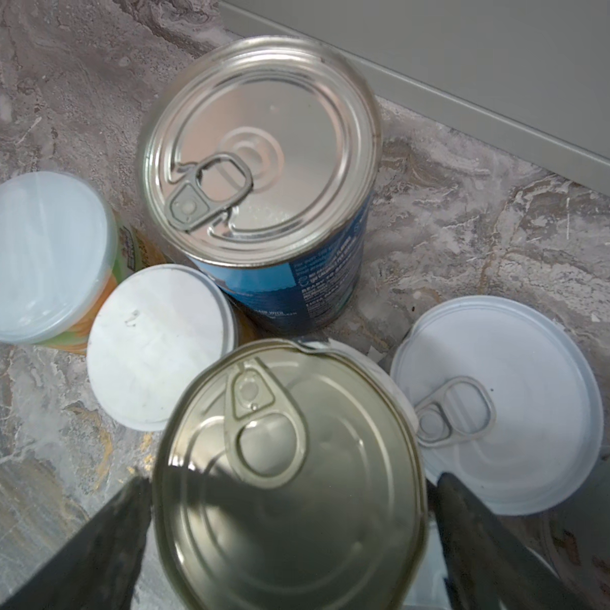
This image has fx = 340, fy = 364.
### How far am I from the blue can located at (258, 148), measured at the fingertips?
(A) 105 mm
(B) 441 mm
(C) 215 mm
(D) 906 mm
A

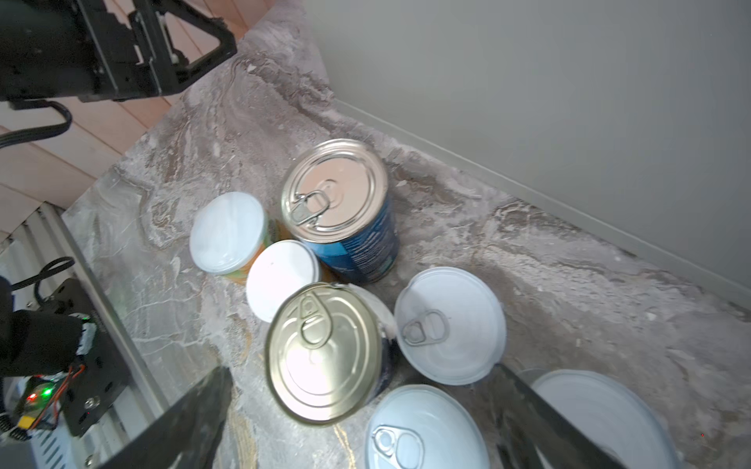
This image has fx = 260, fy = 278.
### How far am I from the blue can located at (353, 227), measured at the fingertips?
(A) 57 mm
(B) 183 mm
(C) 326 mm
(D) 102 mm
D

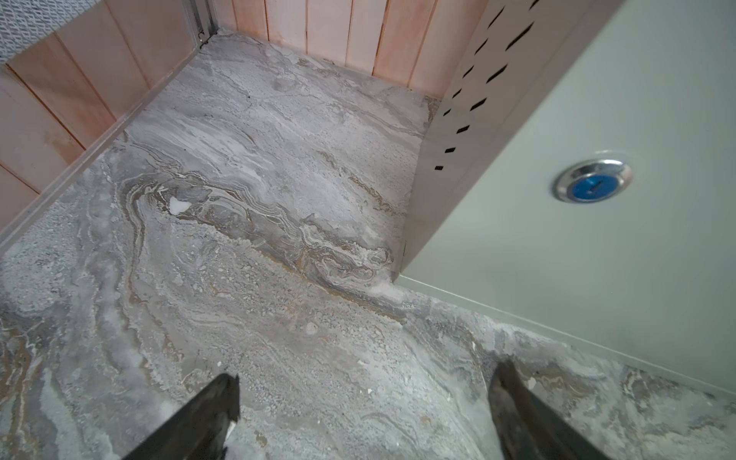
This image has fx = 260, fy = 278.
### How far am I from the round lock located at (593, 185), measured at the fingertips?
(A) 132 mm
(B) 205 mm
(C) 85 mm
A

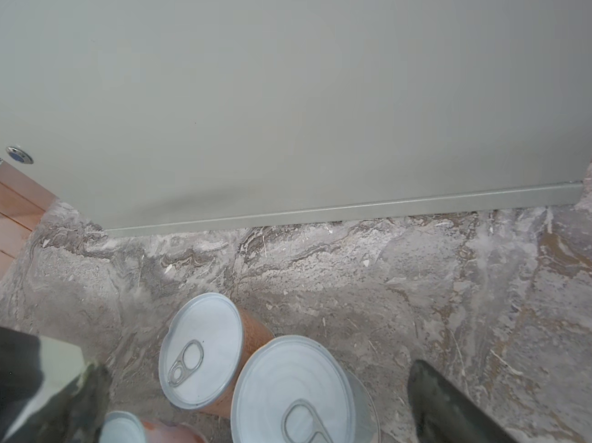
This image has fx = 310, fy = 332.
### How far am I from the orange-sided can located at (204, 352), measured at the fingertips?
(A) 17 mm
(B) 34 mm
(C) 140 mm
(D) 69 mm
C

